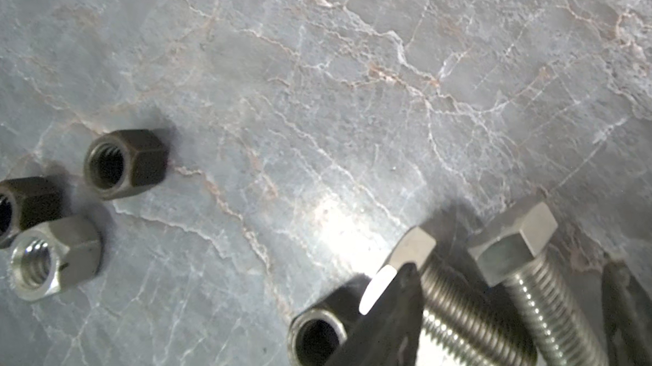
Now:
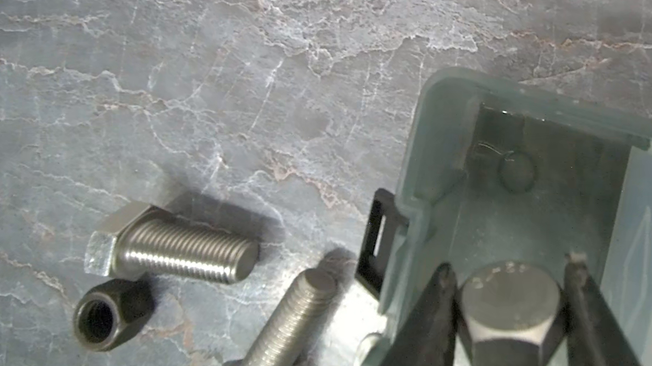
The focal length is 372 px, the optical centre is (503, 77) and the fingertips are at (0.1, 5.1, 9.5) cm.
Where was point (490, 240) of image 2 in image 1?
out of view
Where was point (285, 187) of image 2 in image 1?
[580, 283]
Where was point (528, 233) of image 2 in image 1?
out of view
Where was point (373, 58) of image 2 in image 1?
out of view
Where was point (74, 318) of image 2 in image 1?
[284, 320]
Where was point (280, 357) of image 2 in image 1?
out of view
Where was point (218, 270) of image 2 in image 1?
out of view
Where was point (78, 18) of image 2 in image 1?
out of view
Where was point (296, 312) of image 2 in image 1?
out of view
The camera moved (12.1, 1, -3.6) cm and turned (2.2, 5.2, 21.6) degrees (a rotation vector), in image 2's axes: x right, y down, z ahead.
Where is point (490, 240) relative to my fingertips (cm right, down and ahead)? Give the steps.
Same point in image 1: out of view, so can't triangulate
Depth: about 13.6 cm
Right of the camera: about -0.5 cm
Down from the camera: about 5.6 cm
From the fingertips = (right, down, depth) - fingertips = (-0.5, 5.6, 13.6) - (0.1, 5.1, 9.5) = (-0.6, 0.5, 4.1) cm
Would closing now pinch that exact spot? no
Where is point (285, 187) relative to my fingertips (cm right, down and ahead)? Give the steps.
Same point in image 1: (580, 283)
Lens distortion: small
With the camera's turn undone = (580, 283) rotated by (-2.2, -5.2, -21.6) degrees = (620, 260)
Shift in x = 620 - 285 = 335 px
Pixels from centre = 620 - 503 = 117 px
Depth = (focal length * move right - pixels from centre * move ahead) / shift = (372 * 12.1 - 117 * (-3.6)) / 335 = (4501.2 - (-421.2)) / 335 = 4922.4 / 335 = 14.7 cm
Right of the camera: about -8.6 cm
Down from the camera: about 4.1 cm
From the fingertips = (right, down, depth) - fingertips = (-8.6, 4.1, 14.7) - (0.1, 5.1, 9.5) = (-8.7, -1.0, 5.2) cm
Would closing now pinch that exact spot? no
